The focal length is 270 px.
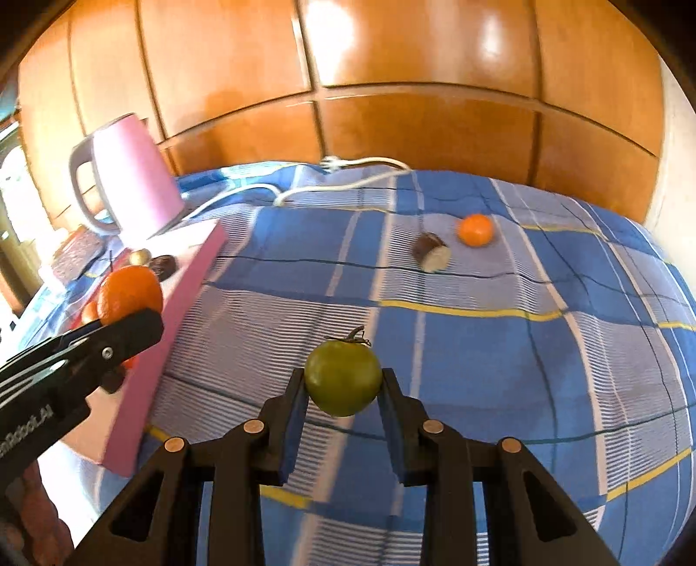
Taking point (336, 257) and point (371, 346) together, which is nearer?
point (371, 346)

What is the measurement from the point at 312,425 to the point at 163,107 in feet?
2.237

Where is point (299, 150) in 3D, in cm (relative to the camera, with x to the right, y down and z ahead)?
(-7.9, -28.6, 43.7)

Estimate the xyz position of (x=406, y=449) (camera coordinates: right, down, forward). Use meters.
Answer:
(0.019, 0.043, 0.069)

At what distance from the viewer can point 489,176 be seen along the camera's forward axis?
1.281 feet

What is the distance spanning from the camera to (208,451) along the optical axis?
67 mm

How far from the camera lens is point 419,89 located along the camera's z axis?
0.315m

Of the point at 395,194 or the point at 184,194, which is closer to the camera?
the point at 395,194

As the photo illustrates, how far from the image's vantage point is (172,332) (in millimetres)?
199

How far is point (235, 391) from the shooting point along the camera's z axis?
167 mm

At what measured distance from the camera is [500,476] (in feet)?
0.180

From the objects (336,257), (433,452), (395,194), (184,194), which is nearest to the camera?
(433,452)

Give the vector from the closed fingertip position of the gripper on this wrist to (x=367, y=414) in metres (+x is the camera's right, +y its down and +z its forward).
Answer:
(0.014, 0.028, 0.018)

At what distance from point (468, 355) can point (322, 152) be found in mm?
430

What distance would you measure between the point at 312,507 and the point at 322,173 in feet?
1.540

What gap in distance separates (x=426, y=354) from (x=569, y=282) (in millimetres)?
180

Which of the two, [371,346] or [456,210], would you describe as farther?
[456,210]

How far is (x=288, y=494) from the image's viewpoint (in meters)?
0.115

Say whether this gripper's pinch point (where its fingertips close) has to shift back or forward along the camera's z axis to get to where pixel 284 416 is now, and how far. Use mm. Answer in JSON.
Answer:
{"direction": "back", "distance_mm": 46}

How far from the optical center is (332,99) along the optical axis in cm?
35.9

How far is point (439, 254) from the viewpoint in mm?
221

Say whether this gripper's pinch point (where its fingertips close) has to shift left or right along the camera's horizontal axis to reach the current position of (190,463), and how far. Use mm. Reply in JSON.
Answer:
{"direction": "left", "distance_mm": 47}

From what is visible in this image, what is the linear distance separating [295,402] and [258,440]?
0.024 metres

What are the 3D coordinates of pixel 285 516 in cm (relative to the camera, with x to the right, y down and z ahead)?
(-3.0, 11.1, 10.5)

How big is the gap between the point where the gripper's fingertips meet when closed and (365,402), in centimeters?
2.7

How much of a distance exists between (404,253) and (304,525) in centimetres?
24.1

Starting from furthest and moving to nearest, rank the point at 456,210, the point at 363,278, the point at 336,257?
the point at 456,210 > the point at 336,257 > the point at 363,278
